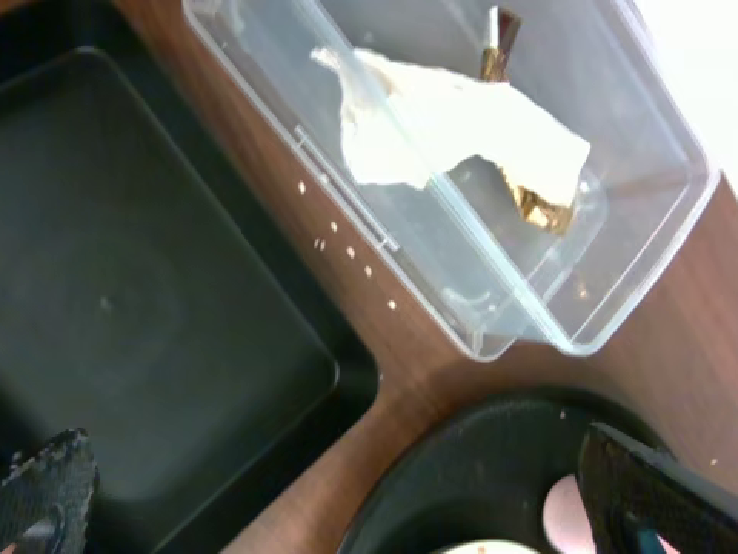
How far should the hand move laterally to line up with the shallow black rectangular tray at 85,294? 5.5 in left
How far in front of the end effector tip, along its axis, is the shallow black rectangular tray at 85,294? about 6.7 in
